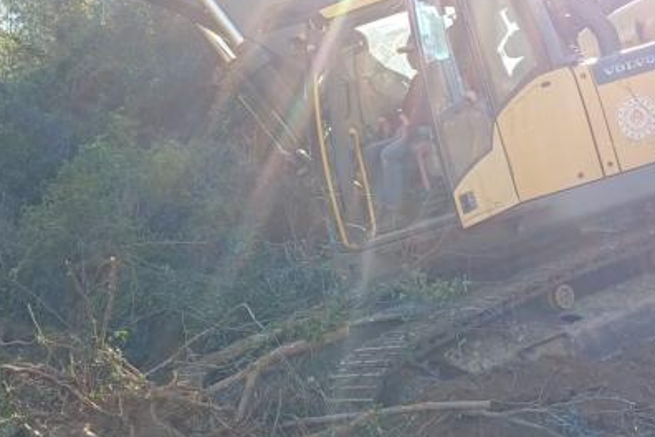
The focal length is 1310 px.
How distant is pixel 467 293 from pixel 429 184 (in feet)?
2.36

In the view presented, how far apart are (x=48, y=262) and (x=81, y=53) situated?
8.42 meters

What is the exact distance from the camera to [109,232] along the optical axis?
827 cm

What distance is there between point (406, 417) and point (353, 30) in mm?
2875

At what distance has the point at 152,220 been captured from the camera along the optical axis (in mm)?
9198

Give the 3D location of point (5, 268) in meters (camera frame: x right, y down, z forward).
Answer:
(-2.13, 0.33, 8.63)

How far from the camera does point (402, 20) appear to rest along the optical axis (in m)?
7.94

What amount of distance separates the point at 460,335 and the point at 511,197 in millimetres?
1157

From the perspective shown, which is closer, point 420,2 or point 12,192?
point 420,2

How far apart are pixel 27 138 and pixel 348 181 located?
198 inches

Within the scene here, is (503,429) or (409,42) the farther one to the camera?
(409,42)

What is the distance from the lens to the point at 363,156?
316 inches

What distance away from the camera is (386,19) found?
790 centimetres

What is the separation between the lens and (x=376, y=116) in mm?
8212

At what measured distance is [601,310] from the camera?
7706mm

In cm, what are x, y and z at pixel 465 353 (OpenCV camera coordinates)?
(74, 72, 705)

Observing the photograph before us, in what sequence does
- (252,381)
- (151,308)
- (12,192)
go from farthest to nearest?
(12,192) → (151,308) → (252,381)

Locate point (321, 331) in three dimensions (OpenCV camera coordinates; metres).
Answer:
(-0.03, 0.53, 6.10)

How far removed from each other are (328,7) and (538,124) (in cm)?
144

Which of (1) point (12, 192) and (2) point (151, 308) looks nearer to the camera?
(2) point (151, 308)

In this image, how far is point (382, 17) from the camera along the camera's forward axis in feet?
25.9

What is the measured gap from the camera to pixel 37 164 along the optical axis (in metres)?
11.6

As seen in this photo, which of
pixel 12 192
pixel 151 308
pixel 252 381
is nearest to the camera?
pixel 252 381
